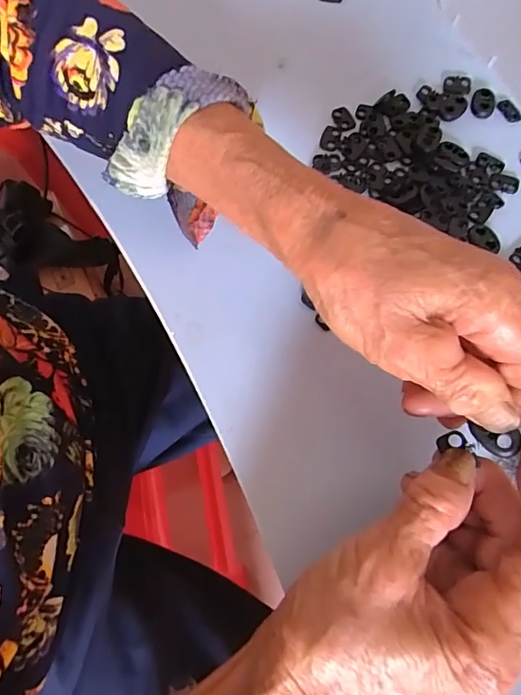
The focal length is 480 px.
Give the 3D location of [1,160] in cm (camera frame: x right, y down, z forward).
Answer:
(-69.2, -50.1, 125.4)

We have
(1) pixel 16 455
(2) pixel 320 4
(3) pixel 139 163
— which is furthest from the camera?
(2) pixel 320 4

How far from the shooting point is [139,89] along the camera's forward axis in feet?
0.693

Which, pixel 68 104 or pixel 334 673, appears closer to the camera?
pixel 334 673

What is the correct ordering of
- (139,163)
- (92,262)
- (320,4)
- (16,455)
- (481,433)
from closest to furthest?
1. (481,433)
2. (139,163)
3. (16,455)
4. (320,4)
5. (92,262)

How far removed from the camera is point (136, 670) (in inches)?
13.94

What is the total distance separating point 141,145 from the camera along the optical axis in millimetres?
223

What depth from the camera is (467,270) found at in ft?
0.550

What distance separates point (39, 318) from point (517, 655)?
359mm

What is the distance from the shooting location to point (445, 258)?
0.553 feet

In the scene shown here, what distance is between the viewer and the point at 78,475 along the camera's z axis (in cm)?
32.5

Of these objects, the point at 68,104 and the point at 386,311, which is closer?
the point at 386,311

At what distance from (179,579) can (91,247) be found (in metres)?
0.526

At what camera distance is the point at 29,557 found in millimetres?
284

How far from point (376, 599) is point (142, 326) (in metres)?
0.348

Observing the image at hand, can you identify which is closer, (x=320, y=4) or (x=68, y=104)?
(x=68, y=104)

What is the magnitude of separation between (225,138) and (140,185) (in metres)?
0.066

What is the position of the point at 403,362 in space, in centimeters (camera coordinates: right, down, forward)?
(5.1, 0.5, 17.3)

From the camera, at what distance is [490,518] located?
20.0 centimetres

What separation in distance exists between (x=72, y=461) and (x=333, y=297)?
0.229 metres

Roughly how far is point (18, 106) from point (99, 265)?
0.521 m

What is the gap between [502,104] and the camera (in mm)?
326

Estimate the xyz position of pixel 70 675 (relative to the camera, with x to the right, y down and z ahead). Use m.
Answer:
(-0.128, 0.220, 0.323)
